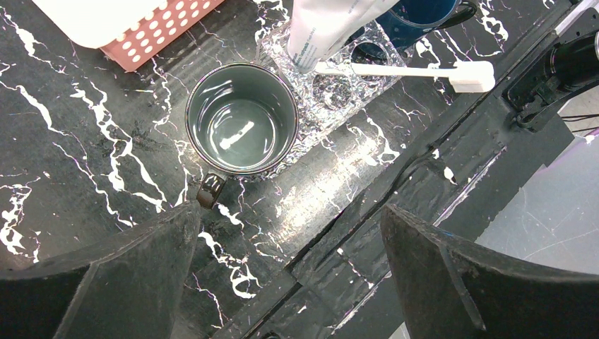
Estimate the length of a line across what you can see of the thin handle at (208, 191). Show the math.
True size ≈ 2.7 cm
Endpoints: (202, 205), (217, 175)
Size in pixels = √((217 - 202)² + (205 - 175)²) = 34 px
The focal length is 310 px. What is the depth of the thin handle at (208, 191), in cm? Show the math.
Depth = focal length × true size / size in pixels = 310 × 2.7 / 34 = 24.6 cm
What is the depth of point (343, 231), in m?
0.352
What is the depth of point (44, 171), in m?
0.295
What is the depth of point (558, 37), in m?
0.422
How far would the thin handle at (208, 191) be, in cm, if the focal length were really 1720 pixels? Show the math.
Depth = focal length × true size / size in pixels = 1720 × 2.7 / 34 = 136.6 cm
